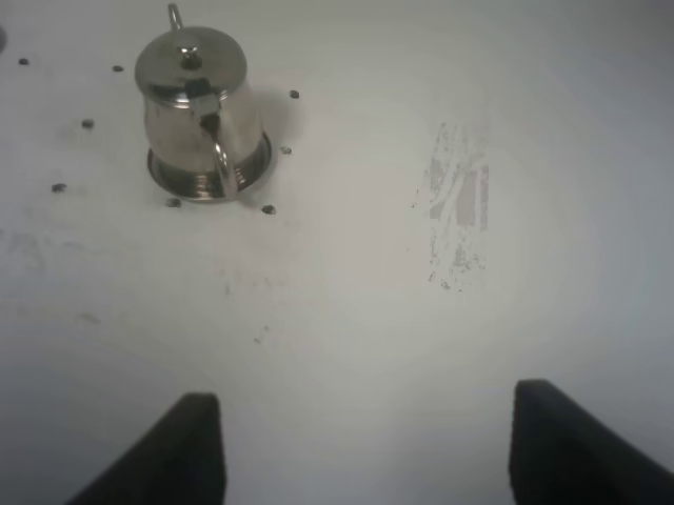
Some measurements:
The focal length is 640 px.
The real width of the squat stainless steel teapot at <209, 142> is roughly 7.1 cm.
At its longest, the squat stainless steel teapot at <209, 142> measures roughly 11.7 cm.
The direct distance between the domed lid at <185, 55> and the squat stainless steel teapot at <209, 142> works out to 5.7 cm.
